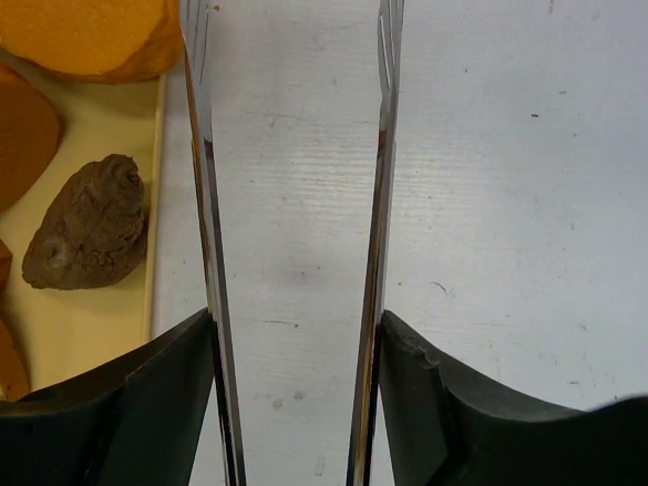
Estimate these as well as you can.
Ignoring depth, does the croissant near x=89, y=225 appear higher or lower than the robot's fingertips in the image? Higher.
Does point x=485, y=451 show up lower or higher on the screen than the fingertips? Lower.
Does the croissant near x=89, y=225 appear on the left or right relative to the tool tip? Left.
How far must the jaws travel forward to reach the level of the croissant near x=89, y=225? 74 mm.
